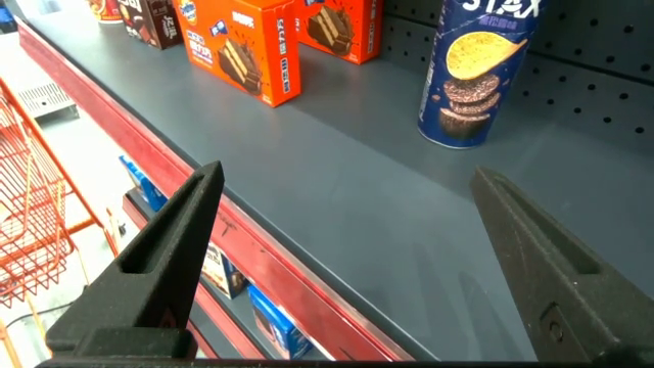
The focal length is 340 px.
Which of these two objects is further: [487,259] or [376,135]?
[376,135]

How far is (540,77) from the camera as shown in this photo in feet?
1.218

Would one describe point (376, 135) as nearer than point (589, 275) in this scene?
No

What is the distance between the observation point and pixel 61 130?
1.948 metres

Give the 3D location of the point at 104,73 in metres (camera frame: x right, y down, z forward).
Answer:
(-0.294, -0.145, 0.444)

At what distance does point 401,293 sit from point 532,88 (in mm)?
297

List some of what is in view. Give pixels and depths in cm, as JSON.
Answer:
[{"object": "grey shelf", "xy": [337, 194], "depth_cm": 29.6}]

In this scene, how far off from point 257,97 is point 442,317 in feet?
1.005

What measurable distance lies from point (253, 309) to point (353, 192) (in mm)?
388

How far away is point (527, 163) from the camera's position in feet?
1.073

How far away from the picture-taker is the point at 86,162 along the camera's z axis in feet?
5.738

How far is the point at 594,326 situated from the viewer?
0.069 meters

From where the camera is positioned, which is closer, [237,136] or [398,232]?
[398,232]

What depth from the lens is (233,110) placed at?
0.385 metres

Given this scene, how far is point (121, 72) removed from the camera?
0.447 meters

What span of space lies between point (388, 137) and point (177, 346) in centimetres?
31.3

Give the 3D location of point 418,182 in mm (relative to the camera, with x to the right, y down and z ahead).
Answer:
(83, 0, 307)

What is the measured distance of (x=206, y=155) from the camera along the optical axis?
0.330m
